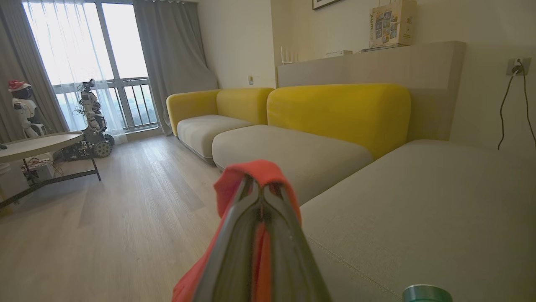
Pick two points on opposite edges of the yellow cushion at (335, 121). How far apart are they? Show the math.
Real span ≈ 114.1 cm
Edges: (268, 121), (408, 121)
Apparent span = 408 - 268 = 140 px
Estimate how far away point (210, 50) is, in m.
3.54
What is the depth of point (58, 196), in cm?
167.4
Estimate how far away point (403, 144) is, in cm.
113.0
